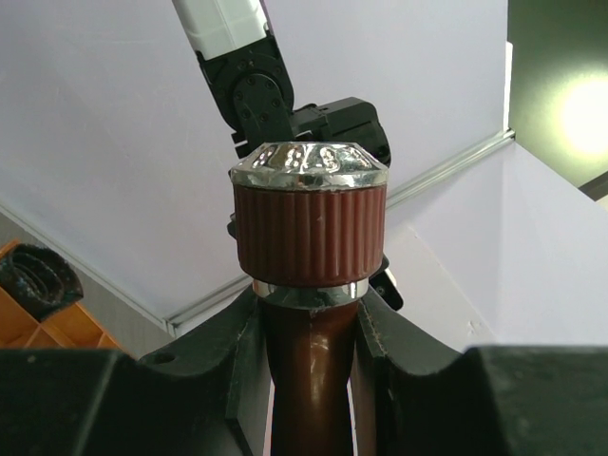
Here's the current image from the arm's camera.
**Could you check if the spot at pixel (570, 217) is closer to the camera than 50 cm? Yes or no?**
No

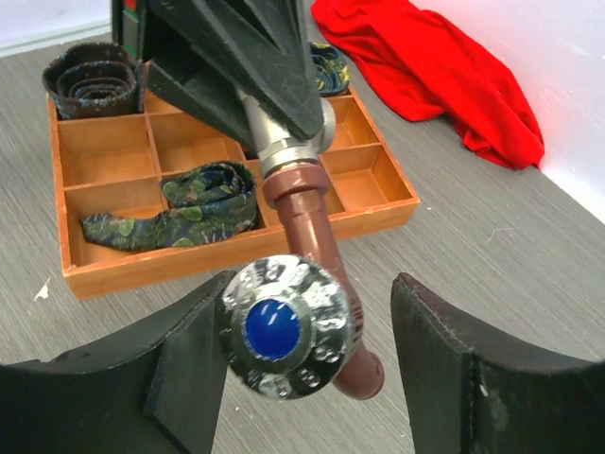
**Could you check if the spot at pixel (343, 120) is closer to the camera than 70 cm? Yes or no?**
Yes

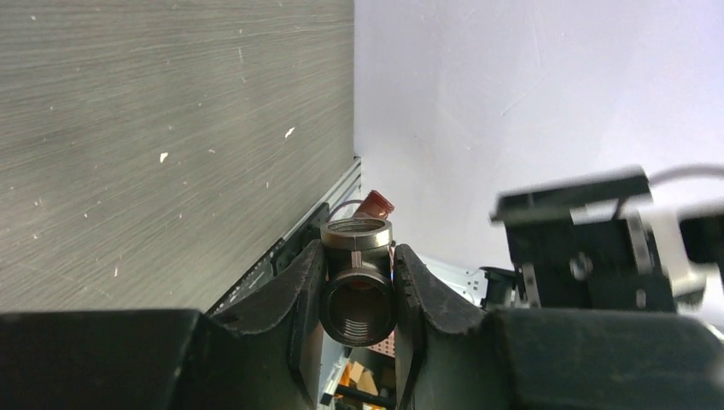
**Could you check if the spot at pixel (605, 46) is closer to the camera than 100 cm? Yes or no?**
Yes

